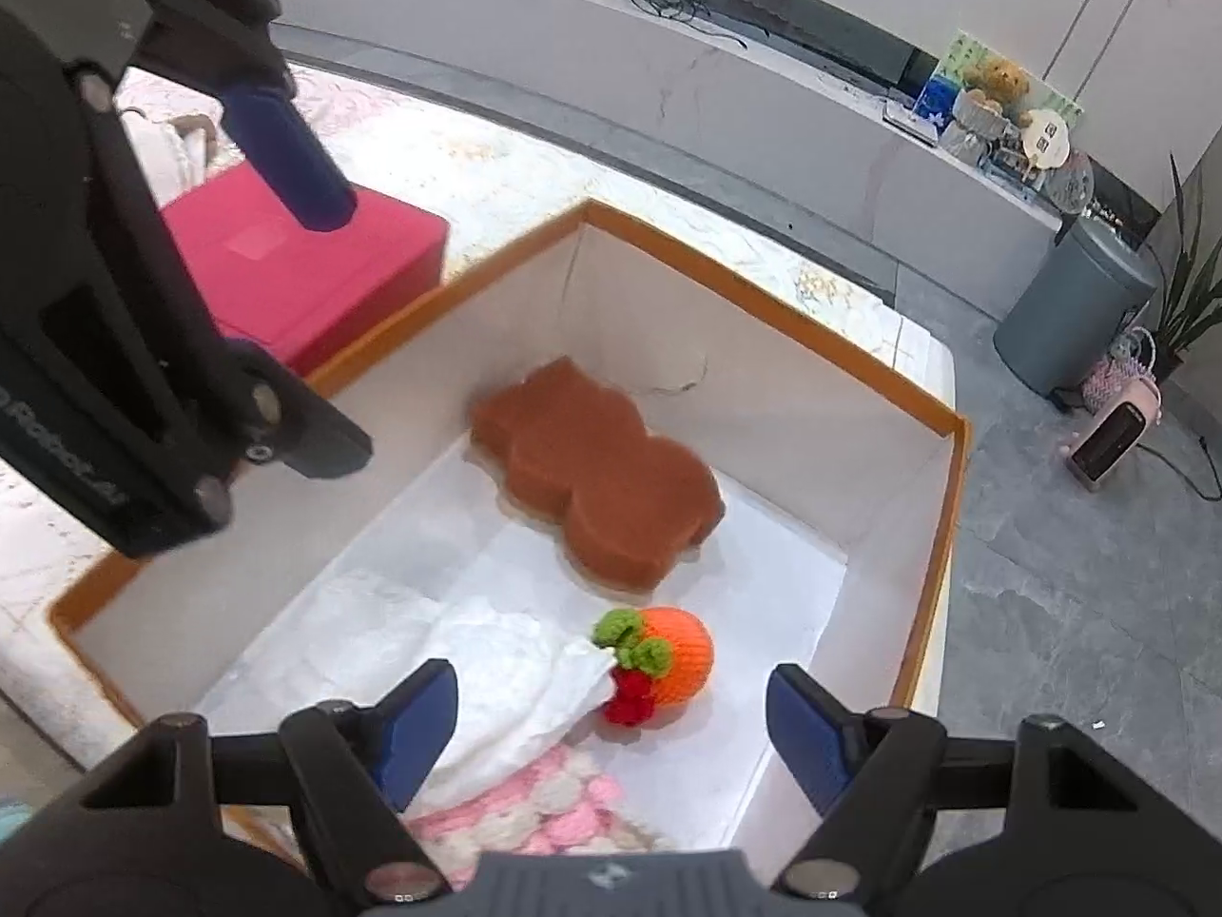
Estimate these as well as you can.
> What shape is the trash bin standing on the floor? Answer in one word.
Cylindrical
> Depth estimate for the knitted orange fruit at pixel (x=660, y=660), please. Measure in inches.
10.7
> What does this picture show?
Robot grippers are positioned over an open white box with an orange rim that holds a brown object, a small knitted item and some white and pink material.
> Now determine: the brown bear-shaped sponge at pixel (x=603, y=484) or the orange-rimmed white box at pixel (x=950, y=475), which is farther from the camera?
brown bear-shaped sponge
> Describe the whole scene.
An open box with pale insides sits on a light patterned surface next to a closed pinkish-red box, with dark gripper parts in the foreground and at the upper left. Inside the box are a brown bow-like object, a knitted orange item with green and red parts, crumpled white material and something pink and fluffy. Behind it are a grey floor, a bin, a plant and a long ledge with assorted items on it.
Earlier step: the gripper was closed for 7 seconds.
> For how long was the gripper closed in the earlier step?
7 seconds
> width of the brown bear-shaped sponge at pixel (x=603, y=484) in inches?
2.9
